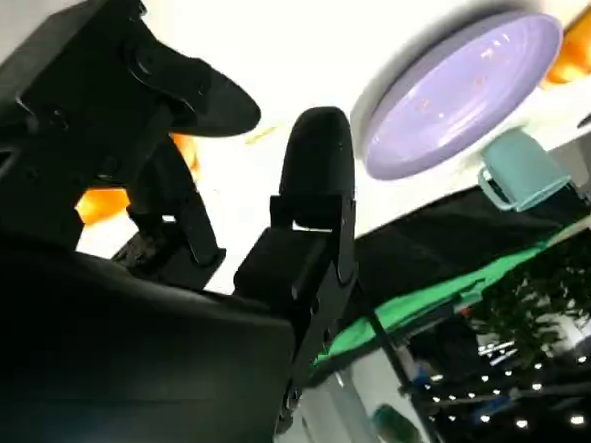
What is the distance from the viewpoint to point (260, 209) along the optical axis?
392 mm

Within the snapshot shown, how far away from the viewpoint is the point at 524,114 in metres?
0.50

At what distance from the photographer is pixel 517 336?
12.389 feet

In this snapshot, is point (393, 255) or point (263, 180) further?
point (393, 255)

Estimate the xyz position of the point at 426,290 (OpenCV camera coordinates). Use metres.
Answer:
(0.330, 0.174, 0.977)

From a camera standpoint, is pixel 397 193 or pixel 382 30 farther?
pixel 397 193

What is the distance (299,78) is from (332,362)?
40.99 inches

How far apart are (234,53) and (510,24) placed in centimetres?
19.4

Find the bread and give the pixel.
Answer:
(100, 205)

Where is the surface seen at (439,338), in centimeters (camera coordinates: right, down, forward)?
(120.1, 97.7, 322.2)

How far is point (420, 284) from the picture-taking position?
0.96 metres

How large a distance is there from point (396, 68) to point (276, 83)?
10.2 centimetres

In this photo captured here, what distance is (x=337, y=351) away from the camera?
103.4 cm

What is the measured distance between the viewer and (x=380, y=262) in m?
0.98

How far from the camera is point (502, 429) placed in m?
4.70

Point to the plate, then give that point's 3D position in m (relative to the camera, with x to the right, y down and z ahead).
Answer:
[462,88], at (0.158, -0.126, 0.368)

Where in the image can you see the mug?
(517,173)

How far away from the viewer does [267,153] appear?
1.035 feet

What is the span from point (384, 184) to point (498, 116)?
0.15 metres

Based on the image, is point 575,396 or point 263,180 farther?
point 575,396
